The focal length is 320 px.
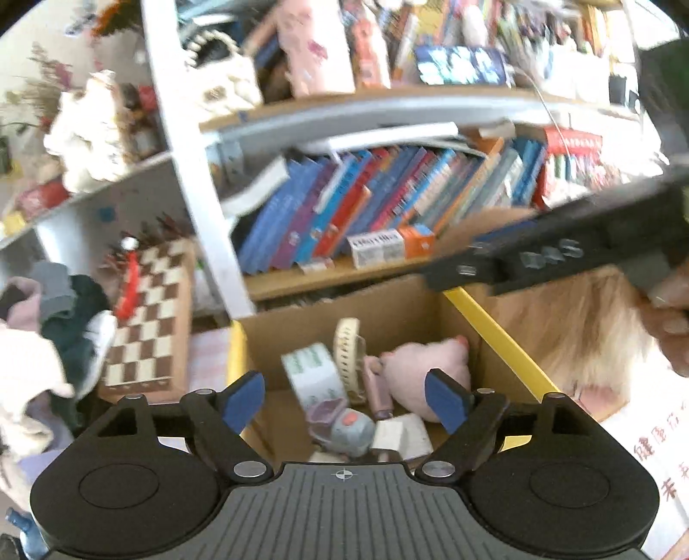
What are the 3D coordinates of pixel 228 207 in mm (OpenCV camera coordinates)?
(-184, -140, 467)

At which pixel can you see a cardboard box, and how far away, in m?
(491, 327), 0.262 m

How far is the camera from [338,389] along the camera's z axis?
0.986 feet

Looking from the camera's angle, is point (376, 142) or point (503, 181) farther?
point (503, 181)

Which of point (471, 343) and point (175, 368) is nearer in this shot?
point (471, 343)

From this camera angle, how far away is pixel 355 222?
557 millimetres

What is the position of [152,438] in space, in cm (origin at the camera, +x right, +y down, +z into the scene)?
(-4.9, 3.6, 6.5)

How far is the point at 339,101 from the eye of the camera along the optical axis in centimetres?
39.5

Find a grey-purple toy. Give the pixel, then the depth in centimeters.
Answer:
(345, 427), 25.4 centimeters

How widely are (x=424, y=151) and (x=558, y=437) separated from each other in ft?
1.769

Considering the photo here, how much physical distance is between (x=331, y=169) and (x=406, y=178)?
0.133 m

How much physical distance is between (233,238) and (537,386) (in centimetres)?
52.4

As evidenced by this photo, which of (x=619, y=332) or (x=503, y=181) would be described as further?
(x=503, y=181)

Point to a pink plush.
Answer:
[424,366]

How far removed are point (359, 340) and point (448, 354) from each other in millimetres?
106

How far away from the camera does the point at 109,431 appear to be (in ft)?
0.223

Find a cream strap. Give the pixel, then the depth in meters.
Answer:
(349, 358), 0.315 meters

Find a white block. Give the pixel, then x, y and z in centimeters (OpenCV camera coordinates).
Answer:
(403, 435), at (5.0, 12.0, 25.9)

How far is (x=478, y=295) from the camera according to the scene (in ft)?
1.081

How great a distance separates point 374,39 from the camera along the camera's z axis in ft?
1.166

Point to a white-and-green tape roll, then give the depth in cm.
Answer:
[312, 375], 30.0 cm

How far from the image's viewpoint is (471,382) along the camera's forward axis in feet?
1.028

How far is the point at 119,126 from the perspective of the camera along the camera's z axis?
36.2cm
